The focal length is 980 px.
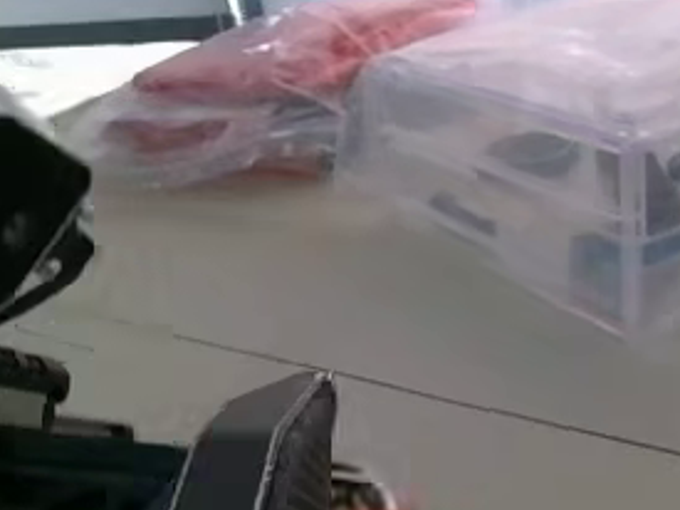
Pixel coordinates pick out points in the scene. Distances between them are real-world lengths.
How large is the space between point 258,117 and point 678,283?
0.312 meters

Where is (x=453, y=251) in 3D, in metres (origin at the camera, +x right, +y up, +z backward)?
(0.058, 0.001, -0.494)

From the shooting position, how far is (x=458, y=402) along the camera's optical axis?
366 millimetres

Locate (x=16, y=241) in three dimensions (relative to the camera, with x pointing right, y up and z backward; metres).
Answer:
(-0.068, 0.002, -0.213)

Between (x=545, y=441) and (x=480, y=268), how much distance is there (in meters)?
0.148

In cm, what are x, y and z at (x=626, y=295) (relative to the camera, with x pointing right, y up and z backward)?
(11.8, -1.7, -39.8)

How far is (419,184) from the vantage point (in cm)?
52.2

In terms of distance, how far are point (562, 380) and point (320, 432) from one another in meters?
0.289

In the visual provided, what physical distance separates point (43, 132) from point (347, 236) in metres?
0.336

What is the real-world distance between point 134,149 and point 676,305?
1.308 ft

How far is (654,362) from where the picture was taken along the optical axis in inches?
14.31

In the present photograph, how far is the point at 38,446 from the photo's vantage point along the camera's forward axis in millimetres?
190

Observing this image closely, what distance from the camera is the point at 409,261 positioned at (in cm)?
49.6

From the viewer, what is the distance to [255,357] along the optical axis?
0.432 metres

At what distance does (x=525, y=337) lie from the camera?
398 mm

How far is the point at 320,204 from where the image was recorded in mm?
594

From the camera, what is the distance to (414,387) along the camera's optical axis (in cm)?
38.3

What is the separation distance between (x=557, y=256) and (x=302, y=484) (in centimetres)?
35.9
